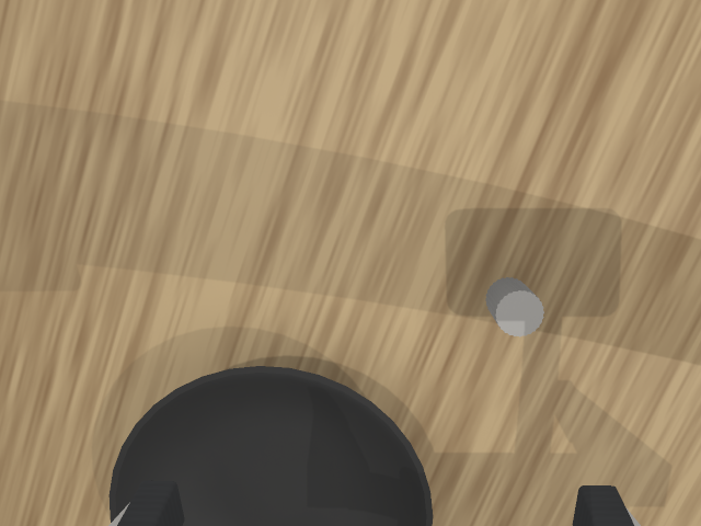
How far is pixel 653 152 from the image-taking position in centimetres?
23.7

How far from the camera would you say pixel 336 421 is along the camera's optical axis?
0.27 metres

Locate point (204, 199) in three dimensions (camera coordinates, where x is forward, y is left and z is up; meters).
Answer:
(0.256, 0.068, 0.029)

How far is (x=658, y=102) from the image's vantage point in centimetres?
23.2

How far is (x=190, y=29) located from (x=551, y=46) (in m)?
0.16

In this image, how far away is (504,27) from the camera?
23.1 cm

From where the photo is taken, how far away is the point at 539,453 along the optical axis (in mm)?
271

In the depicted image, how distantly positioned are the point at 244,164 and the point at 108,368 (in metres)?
0.12

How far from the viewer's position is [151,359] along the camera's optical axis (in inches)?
10.80

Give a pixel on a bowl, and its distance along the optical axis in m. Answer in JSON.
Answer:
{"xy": [275, 454], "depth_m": 0.276}

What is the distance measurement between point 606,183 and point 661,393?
0.360 feet

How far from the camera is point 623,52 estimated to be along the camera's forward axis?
22.9 centimetres

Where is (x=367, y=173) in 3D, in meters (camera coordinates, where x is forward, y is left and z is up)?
(0.248, -0.008, 0.041)

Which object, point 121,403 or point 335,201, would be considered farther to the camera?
point 121,403

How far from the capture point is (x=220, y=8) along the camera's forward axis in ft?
0.78

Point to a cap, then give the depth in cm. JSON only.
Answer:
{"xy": [514, 307], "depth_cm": 23.1}
